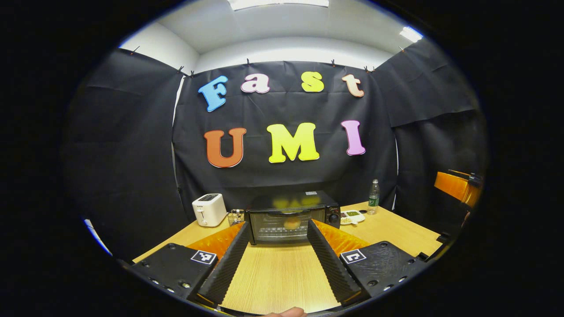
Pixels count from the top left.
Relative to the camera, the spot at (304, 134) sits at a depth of 90 centimetres.
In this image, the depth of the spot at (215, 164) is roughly 86 centimetres.
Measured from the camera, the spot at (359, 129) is 87 centimetres away.
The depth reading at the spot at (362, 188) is 88 centimetres.
